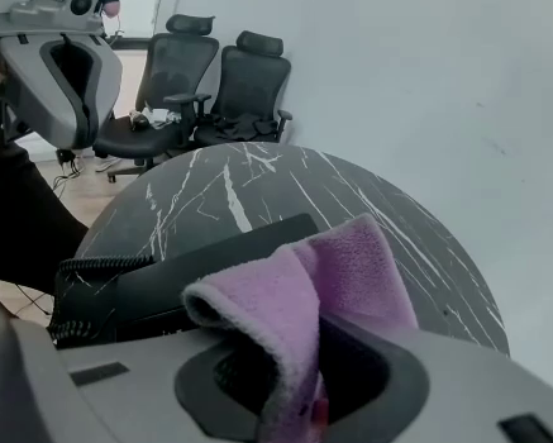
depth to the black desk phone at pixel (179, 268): 15.0 centimetres.
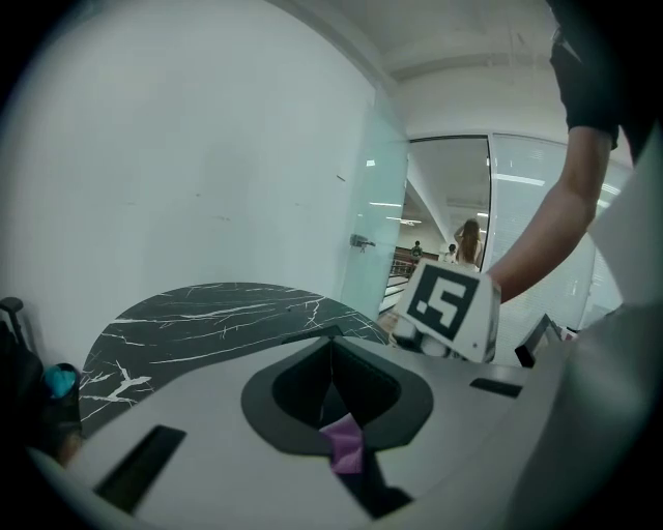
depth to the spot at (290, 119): 63.6 centimetres.
